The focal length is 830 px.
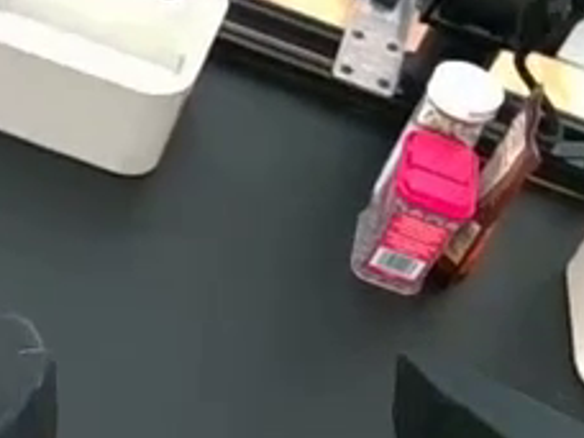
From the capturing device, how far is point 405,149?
1.772 feet

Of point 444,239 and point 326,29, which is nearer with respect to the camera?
point 444,239

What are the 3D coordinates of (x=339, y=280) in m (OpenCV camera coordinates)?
(0.028, 0.040, 0.555)

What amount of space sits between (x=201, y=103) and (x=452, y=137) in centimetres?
19.0

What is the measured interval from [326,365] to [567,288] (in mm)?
206

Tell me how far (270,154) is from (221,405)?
0.218 metres

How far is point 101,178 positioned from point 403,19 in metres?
0.337

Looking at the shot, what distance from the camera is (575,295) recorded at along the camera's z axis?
0.597 metres

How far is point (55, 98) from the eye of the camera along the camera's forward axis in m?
0.510

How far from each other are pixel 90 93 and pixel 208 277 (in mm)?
136

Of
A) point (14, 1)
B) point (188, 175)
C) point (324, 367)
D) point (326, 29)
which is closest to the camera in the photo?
point (324, 367)

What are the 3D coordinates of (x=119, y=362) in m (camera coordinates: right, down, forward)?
(-0.098, 0.081, 0.459)

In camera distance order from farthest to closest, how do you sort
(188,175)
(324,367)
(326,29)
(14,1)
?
(326,29)
(14,1)
(188,175)
(324,367)

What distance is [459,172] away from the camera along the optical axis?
53.0 centimetres

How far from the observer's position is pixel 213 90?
2.124 feet

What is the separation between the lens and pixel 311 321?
52.4 centimetres

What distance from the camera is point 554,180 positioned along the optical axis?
2.265 ft

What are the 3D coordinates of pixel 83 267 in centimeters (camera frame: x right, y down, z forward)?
(-12.8, 3.0, 49.5)

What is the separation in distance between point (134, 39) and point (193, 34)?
0.061 m

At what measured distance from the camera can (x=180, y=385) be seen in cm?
46.3

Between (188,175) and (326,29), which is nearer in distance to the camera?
(188,175)

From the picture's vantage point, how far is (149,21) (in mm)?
613
